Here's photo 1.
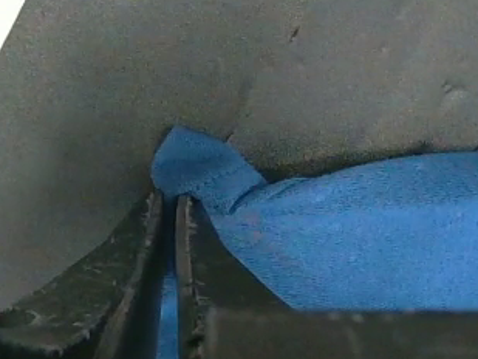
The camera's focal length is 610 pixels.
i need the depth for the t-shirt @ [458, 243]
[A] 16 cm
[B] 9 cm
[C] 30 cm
[A] 16 cm
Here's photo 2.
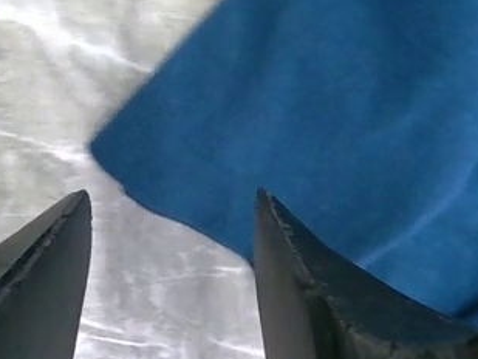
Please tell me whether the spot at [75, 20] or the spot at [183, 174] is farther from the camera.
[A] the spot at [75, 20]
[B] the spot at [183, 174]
[B] the spot at [183, 174]
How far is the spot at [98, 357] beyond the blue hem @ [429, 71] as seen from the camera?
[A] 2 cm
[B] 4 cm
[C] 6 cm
[C] 6 cm
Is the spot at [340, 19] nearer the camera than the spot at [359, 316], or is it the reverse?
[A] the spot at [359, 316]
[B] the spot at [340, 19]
[A] the spot at [359, 316]
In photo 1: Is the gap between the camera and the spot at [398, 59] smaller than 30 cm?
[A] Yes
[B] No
[A] Yes
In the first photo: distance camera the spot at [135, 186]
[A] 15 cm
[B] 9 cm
[A] 15 cm
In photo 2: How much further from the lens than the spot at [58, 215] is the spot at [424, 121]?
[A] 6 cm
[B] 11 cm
[A] 6 cm
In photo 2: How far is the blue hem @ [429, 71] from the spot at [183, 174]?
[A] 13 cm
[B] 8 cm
[B] 8 cm
